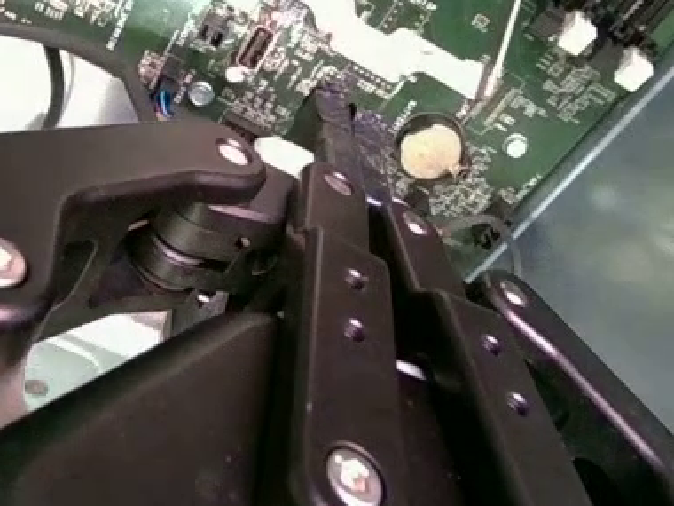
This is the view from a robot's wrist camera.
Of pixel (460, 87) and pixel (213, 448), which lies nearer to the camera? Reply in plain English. Of pixel (460, 87) and pixel (213, 448), the shallower in depth is pixel (213, 448).
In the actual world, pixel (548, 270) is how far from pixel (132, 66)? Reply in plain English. As the crow flies, pixel (548, 270) to pixel (132, 66) is 0.141m.
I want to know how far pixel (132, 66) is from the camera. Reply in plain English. The image puts pixel (132, 66) at a depth of 0.208m.
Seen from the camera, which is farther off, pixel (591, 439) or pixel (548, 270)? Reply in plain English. In terms of distance to the camera, between pixel (591, 439) and pixel (548, 270) the larger belongs to pixel (548, 270).
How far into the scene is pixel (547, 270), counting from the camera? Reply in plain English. Pixel (547, 270) lies at roughly 0.221m from the camera.
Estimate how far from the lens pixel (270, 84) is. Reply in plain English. Pixel (270, 84) lies at roughly 0.213m from the camera.
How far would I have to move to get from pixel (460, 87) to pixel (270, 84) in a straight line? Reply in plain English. The straight-line distance between pixel (460, 87) and pixel (270, 84) is 0.058m.
